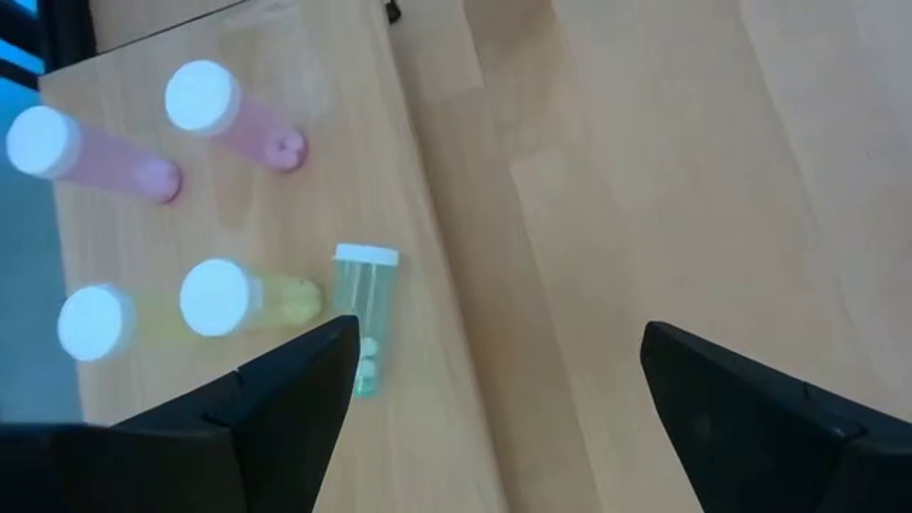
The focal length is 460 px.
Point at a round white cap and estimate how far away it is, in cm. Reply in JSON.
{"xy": [204, 87], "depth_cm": 16.4}
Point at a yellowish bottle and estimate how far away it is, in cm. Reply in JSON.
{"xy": [235, 301], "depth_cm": 15.5}
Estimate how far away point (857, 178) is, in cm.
22.7
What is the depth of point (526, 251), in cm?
24.8
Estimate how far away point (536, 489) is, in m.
0.235
